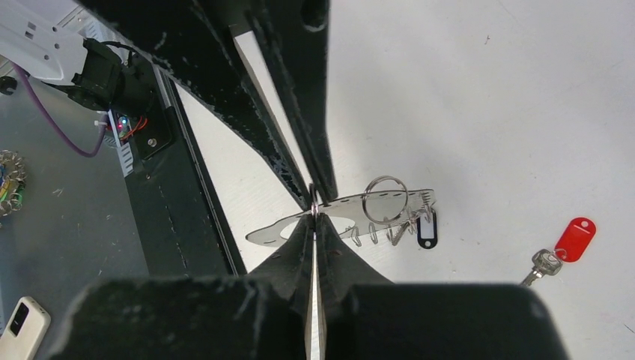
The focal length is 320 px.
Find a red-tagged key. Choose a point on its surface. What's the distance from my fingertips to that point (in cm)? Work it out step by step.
Where the fingertips would meet: at (315, 221), depth ≈ 14.9 cm
Red-tagged key: at (578, 234), depth ≈ 32.3 cm
Forward = object depth - fingertip depth = 32.3 - 14.9 = 17.4 cm
Right of the fingertips ≈ 26.5 cm
Down from the fingertips ≈ 3.4 cm
Total distance = √(forward² + right² + down²) = √(17.4² + 26.5² + 3.4²) = 31.9 cm
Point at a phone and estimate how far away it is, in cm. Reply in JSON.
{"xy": [27, 326], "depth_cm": 54.0}
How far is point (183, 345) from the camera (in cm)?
2.9
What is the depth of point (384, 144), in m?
0.405
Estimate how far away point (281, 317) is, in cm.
4.3
